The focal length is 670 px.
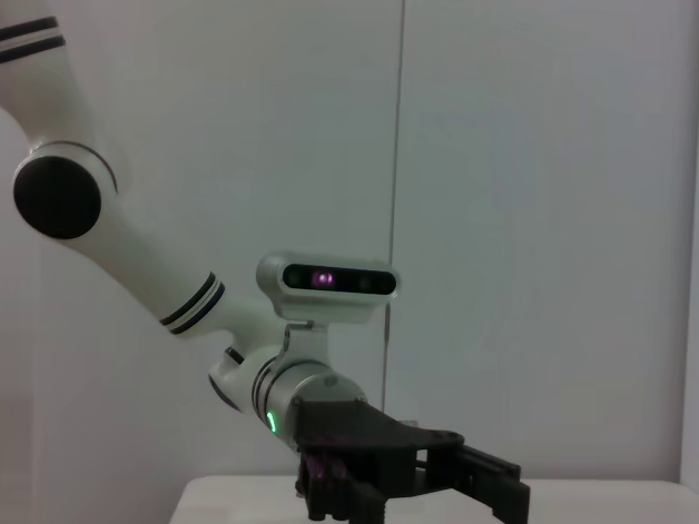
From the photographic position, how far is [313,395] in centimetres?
41.1

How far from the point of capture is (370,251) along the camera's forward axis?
0.781 meters

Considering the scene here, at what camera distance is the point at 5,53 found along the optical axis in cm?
43.0

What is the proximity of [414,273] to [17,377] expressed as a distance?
0.938m

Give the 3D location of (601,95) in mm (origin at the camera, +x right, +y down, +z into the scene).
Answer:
(298, -198, 803)

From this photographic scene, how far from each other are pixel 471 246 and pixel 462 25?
254 millimetres

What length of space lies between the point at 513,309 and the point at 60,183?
54.9 cm

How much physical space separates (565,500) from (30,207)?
0.639 metres

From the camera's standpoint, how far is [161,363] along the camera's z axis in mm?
750

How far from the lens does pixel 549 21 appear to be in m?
0.787

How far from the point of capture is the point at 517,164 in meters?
0.797

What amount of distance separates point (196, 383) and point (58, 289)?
17.7 cm

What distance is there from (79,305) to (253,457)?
10.09 inches

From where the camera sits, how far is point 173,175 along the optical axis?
0.737 metres

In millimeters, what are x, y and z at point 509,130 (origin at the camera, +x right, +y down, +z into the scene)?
(187, -154, 792)

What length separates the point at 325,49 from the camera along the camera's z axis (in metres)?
0.752

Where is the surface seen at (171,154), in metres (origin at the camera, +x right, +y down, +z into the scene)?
(-0.192, -0.117, 0.735)

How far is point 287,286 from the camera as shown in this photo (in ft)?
1.350
